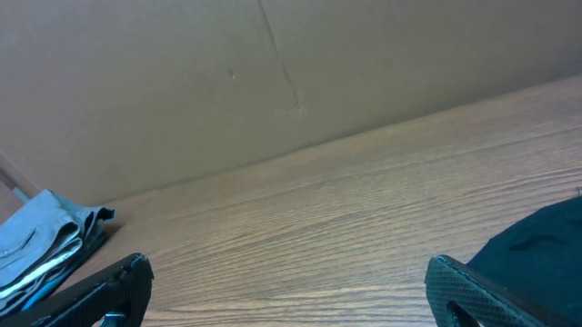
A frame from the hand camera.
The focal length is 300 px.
Question: Gripper needs to go left or right to reach the black fabric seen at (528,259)? Tell me briefly.
Answer: Right for the black fabric.

Question: how much further forward from the gripper tips to the black fabric
Use cm. Tell me briefly.
Answer: About 12.2 centimeters, forward only.

